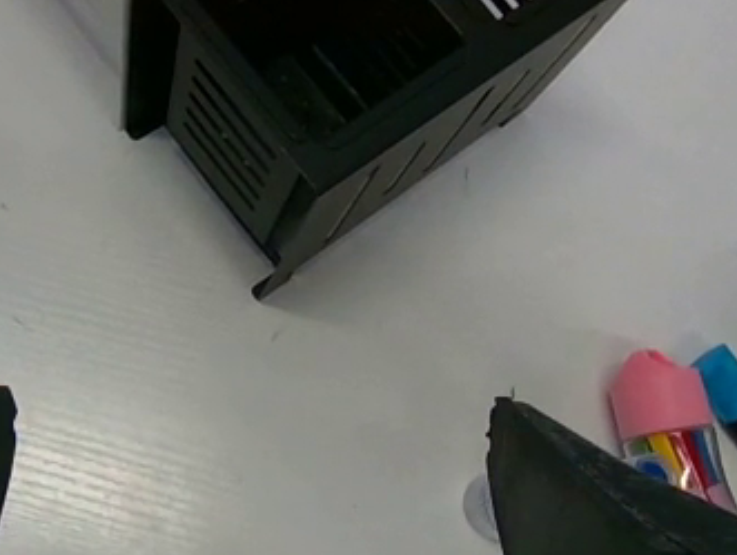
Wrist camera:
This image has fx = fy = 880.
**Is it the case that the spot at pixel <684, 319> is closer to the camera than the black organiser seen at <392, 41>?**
no

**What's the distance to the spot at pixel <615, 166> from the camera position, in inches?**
approx. 19.5 in

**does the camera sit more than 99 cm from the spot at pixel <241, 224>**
no

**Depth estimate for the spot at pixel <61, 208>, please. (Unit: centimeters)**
approx. 40.0 cm

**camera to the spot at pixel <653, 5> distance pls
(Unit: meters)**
approx. 0.539 m

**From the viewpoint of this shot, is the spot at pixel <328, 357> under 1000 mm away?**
yes

